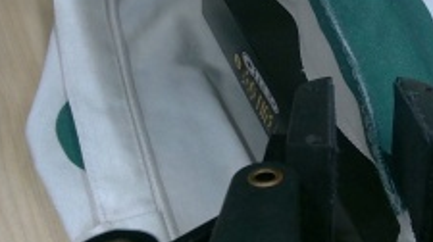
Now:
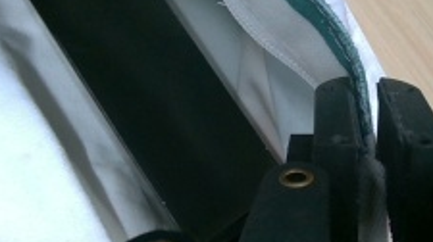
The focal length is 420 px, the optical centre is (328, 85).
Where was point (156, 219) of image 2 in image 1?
hidden
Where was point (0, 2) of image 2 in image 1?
[201, 44]
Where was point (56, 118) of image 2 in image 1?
[243, 139]
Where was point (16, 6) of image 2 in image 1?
[211, 48]
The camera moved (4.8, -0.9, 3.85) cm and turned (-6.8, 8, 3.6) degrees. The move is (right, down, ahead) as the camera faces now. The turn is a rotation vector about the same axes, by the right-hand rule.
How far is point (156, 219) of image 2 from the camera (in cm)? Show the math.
In image 1: hidden, so can't triangulate
Depth ≈ 19.9 cm
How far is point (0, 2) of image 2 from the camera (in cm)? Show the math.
In image 1: (201, 44)
Lens distortion: small
With the camera's turn undone = (201, 44) rotated by (6.8, -8, -3.6) degrees = (126, 0)
Shift in x = 126 − 0 = 126 px
Pixels from centre = 126 − 328 = -202 px
Depth = (focal length × move right − pixels from centre × move ahead) / shift = (420 × 4.8 − (-202) × 3.85) / 126 = (2016 − (-777.7)) / 126 = 2793.7 / 126 = 22.2 cm
